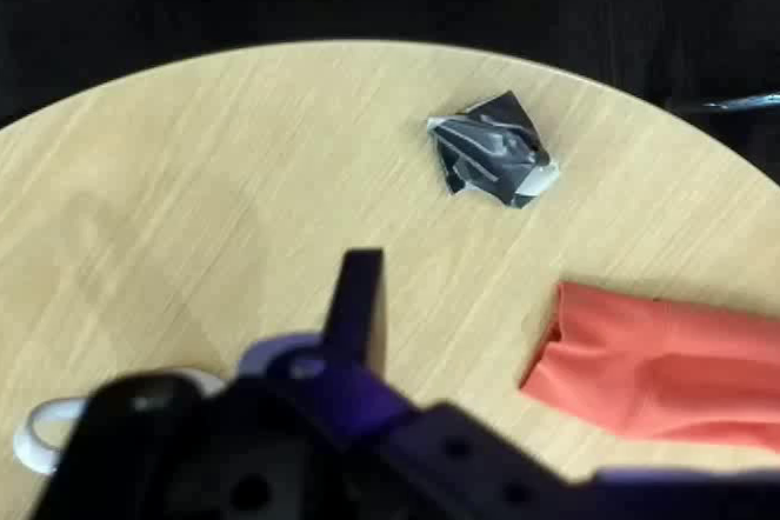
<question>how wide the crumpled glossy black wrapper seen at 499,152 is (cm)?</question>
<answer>6.5 centimetres</answer>
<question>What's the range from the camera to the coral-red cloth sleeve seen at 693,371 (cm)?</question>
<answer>58.9 centimetres</answer>
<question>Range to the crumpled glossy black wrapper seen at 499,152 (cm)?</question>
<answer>54.0 centimetres</answer>
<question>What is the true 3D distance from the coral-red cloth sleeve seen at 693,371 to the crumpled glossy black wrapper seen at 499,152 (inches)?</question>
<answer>8.1 inches</answer>
